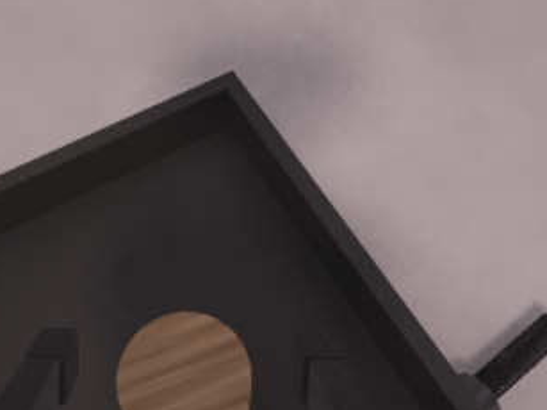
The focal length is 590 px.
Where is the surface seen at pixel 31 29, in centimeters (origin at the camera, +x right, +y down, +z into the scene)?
(-13.5, -9.8, 31.6)

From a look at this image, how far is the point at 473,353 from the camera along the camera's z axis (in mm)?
245

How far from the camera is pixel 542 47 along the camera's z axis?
0.326 meters

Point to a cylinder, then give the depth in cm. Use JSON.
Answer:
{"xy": [186, 387], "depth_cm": 16.7}

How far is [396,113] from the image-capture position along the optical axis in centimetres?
30.0

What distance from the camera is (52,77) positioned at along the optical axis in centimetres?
30.1

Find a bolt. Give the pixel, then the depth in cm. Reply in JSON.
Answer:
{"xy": [515, 362], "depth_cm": 23.0}

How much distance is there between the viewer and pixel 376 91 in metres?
0.306

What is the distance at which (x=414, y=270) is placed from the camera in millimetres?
261

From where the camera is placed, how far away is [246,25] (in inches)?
12.75

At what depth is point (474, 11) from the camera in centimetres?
33.6

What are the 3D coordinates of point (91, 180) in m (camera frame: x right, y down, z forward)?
(-0.083, -0.011, 0.260)
